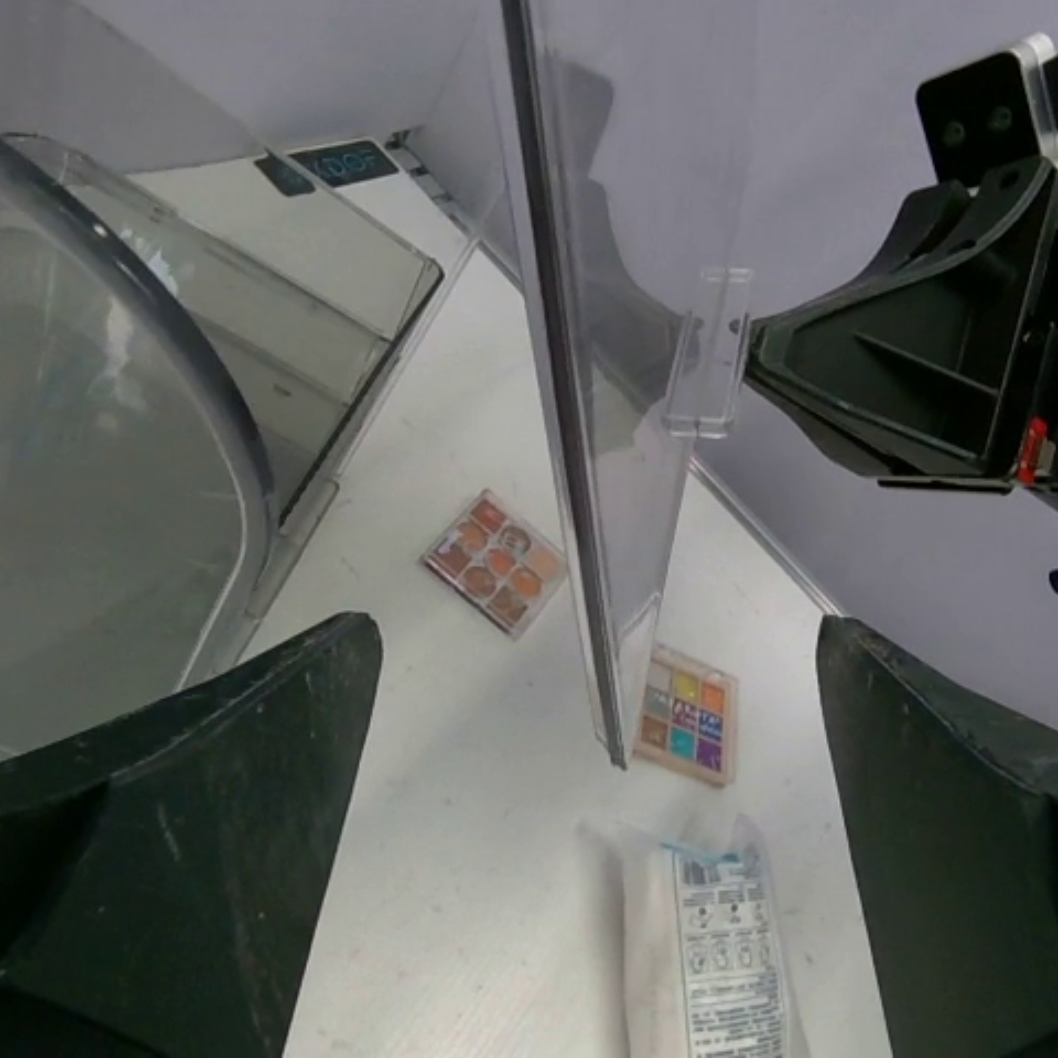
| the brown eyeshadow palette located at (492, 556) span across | 7 centimetres |
